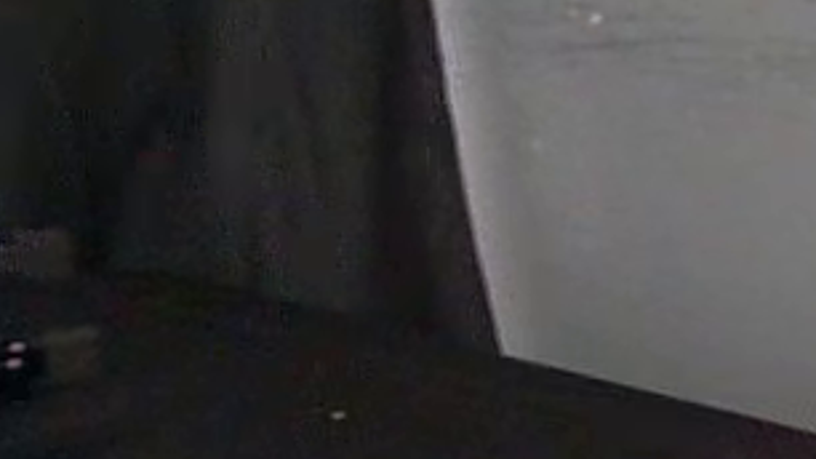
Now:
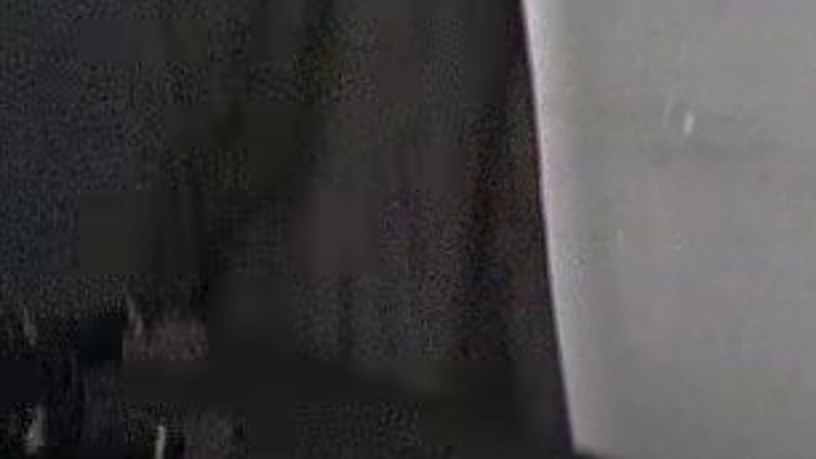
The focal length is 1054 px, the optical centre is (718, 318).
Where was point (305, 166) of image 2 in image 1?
[191, 86]
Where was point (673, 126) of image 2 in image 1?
[579, 21]
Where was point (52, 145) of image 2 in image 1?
out of view
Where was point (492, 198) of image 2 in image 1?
[395, 109]
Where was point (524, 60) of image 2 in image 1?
out of view
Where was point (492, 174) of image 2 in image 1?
[392, 84]
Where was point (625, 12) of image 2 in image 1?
out of view
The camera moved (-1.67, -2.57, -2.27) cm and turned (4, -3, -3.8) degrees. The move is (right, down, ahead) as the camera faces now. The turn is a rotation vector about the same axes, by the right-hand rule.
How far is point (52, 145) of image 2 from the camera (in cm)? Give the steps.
Same point in image 1: out of view, so can't triangulate
Depth by eye ≈ 81.2 cm
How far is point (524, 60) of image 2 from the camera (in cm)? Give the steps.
Same point in image 1: out of view, so can't triangulate
Depth by eye ≈ 95.2 cm
